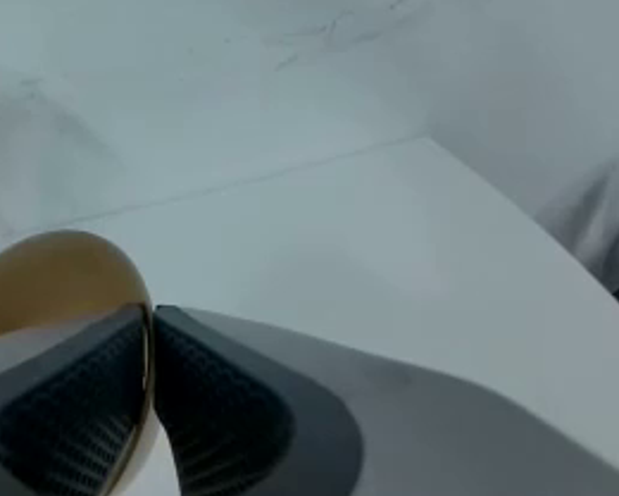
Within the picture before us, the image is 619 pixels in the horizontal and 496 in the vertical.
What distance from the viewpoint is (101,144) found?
372mm

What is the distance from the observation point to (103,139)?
0.368 metres

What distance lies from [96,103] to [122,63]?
61 millimetres

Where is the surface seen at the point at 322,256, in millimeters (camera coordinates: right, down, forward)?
(12, 8, 365)

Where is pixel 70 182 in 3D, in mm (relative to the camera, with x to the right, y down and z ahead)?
(-304, -72, 392)

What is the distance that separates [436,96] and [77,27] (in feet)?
1.485

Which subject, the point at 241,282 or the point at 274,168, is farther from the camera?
the point at 274,168

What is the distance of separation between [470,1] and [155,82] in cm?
39.9

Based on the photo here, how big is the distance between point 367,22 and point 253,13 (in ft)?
0.440

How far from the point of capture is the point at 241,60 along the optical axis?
36.1 cm

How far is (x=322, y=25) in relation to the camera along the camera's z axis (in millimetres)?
362

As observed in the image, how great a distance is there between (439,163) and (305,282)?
8.95 inches

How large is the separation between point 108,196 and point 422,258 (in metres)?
0.372

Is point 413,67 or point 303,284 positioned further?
point 413,67

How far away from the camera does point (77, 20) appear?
269mm

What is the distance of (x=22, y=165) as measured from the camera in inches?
13.99

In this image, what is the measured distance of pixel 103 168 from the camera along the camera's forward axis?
39.3 cm

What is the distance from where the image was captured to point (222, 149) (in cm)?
42.4

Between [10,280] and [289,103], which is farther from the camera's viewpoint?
[289,103]

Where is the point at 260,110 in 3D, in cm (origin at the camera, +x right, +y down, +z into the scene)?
(-5.0, -15.8, 40.6)

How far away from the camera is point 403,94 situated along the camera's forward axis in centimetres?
44.9
